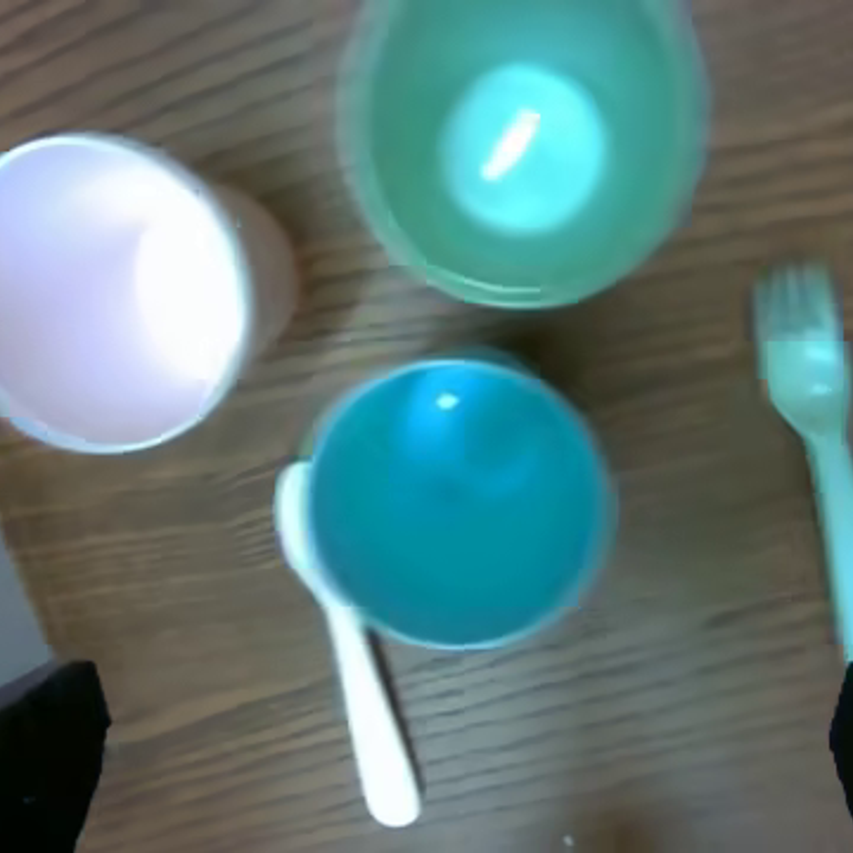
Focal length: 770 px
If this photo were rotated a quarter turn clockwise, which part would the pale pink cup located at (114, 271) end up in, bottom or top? Top
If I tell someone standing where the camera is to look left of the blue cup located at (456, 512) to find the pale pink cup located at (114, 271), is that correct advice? Yes
